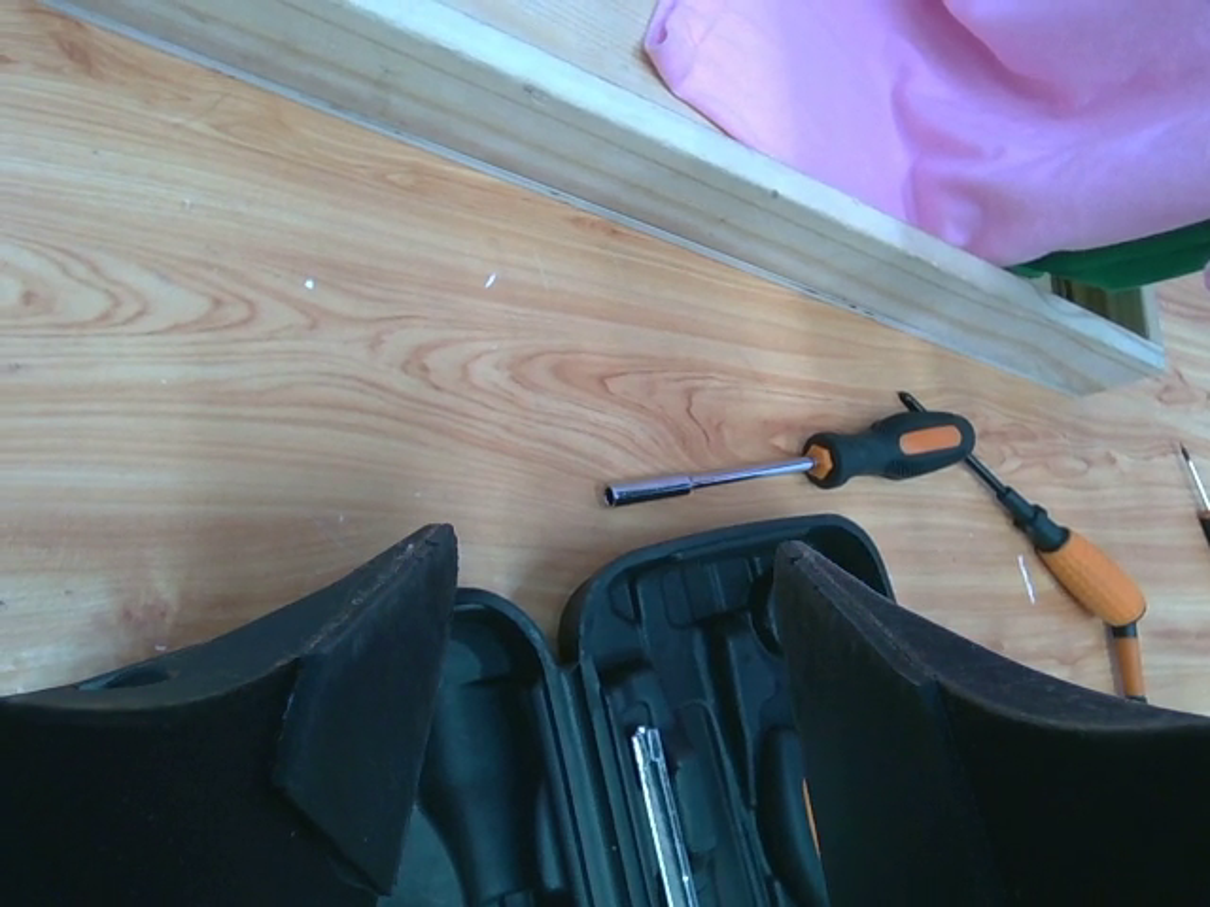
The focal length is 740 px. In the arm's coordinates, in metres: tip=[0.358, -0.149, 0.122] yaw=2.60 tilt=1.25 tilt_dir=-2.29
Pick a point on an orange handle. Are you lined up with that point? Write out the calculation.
Orange handle: pixel (1093, 581)
Going straight down, the gripper lands at: (487, 597)
Error right in the image ≈ 0.339 m
Error up in the image ≈ 0.042 m
Image right, in the arm's axes = (cos(yaw), sin(yaw)) = (cos(2.60), sin(2.60)) = (-0.857, 0.516)
Image up, in the arm's axes = (-sin(yaw), cos(yaw)) = (-0.516, -0.857)
Move = error right × image right + error up × image up = 0.339 × (-0.857, 0.516) + 0.042 × (-0.516, -0.857) = (-0.312, 0.139) m
Goal = tip + move = (0.358, -0.149) + (-0.312, 0.139) = (0.046, -0.010) m
Length of the move = √((-0.312)² + 0.139²) = 0.342 m
Lined up (within 0.02 m)? 0.342 ≥ 0.02, so no
